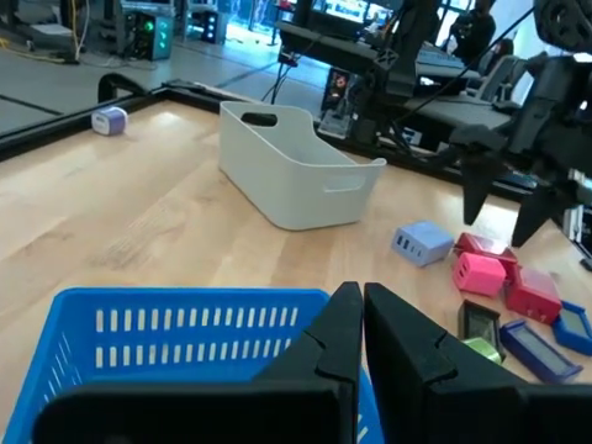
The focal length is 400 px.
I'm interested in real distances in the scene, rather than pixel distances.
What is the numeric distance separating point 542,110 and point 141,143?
49.3 cm

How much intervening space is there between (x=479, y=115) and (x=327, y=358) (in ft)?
3.77

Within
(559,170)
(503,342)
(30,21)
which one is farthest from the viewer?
(30,21)

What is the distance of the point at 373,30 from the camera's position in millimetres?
1094

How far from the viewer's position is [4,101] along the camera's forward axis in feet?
8.81

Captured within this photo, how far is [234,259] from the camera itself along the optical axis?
37.2cm

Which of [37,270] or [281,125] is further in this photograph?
[281,125]

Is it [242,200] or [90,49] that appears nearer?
[242,200]

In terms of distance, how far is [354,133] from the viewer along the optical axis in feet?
2.38

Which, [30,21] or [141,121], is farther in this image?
[30,21]

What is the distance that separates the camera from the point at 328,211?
0.45 meters

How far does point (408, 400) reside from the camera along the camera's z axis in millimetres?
67

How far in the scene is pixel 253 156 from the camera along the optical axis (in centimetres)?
45.8

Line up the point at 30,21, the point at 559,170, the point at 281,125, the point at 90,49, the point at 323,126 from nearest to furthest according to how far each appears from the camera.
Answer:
1. the point at 559,170
2. the point at 281,125
3. the point at 323,126
4. the point at 30,21
5. the point at 90,49

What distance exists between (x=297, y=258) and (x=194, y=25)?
5.09m

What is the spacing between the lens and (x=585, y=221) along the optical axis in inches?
27.83

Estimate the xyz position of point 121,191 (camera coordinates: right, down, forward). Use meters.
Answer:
(-0.181, -0.031, 0.429)

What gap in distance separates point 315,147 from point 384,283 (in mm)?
276

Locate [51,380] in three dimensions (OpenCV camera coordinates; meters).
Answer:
(-0.111, 0.072, 0.187)

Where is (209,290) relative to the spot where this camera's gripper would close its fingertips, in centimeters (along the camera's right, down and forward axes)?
(-7.0, 2.1, 13.5)

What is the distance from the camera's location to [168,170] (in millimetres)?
498

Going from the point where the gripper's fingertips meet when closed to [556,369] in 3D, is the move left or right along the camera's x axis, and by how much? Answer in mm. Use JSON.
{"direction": "right", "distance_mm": 198}

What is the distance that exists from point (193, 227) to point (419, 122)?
0.74 metres

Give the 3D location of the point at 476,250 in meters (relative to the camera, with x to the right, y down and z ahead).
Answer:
(0.203, 0.033, 0.434)

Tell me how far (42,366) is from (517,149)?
1.489 ft

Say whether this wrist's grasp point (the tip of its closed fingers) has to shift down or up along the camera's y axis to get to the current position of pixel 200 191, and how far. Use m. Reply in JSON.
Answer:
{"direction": "up", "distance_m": 0.055}

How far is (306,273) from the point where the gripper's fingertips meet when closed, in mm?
272
